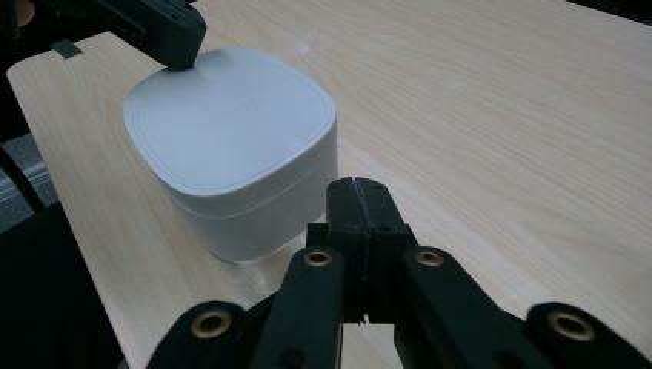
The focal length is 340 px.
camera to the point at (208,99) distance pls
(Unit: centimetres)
I'd say 13.9 cm.
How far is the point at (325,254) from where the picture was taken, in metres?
Estimated at 0.069 m.
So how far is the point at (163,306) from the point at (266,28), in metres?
0.340 m
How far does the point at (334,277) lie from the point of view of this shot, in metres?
Roughly 0.062 m.
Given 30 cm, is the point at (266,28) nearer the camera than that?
no
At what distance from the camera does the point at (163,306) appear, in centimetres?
Looks like 20.1 cm.
